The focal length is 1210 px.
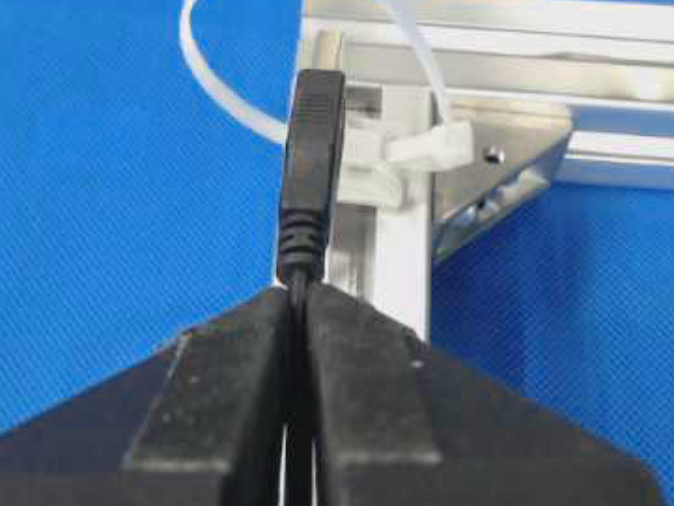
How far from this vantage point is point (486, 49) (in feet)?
0.806

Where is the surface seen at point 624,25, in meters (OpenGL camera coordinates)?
(0.058, 0.046, -0.247)

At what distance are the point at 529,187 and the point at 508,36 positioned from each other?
31mm

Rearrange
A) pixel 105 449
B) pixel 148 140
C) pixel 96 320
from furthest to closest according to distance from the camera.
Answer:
1. pixel 148 140
2. pixel 96 320
3. pixel 105 449

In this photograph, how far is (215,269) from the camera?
24.6 centimetres

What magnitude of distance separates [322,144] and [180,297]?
95 mm

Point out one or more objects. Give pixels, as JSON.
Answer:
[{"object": "wire", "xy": [312, 165]}]

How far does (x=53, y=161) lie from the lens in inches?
10.16

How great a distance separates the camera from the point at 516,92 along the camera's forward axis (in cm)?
24.0

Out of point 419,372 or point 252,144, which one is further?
point 252,144

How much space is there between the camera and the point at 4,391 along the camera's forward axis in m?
0.230

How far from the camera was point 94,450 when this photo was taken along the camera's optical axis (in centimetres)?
9.7

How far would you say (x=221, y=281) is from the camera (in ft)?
0.805

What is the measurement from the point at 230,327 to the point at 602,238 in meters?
0.141

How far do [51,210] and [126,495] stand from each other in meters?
0.173

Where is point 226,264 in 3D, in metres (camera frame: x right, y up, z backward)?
(-0.022, -0.002, -0.247)

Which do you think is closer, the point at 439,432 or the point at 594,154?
the point at 439,432

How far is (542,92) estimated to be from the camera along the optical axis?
240 mm
